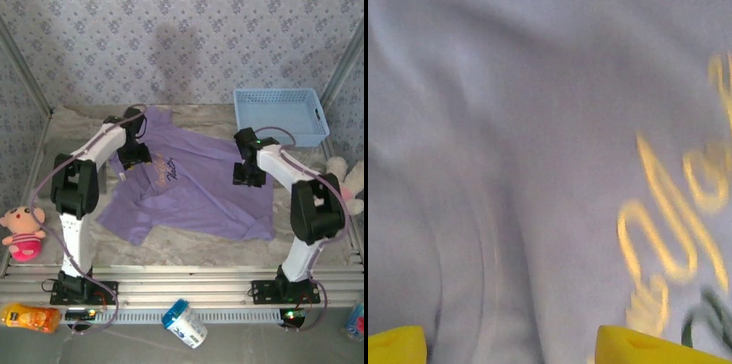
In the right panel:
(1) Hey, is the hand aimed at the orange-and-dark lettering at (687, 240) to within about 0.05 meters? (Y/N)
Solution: N.
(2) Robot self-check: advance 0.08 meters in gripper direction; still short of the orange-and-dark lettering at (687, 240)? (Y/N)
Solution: N.
